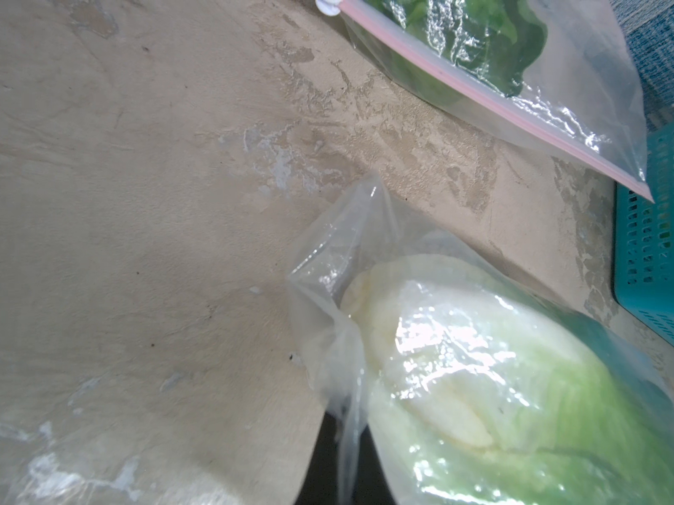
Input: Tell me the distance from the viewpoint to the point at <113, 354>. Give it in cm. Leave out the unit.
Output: 12.6
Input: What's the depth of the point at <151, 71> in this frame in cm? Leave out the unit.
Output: 14.5
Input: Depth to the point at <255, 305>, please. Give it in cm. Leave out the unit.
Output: 15.1
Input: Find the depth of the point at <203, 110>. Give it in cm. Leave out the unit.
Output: 15.3
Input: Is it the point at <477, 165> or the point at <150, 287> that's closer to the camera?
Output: point at <150, 287>
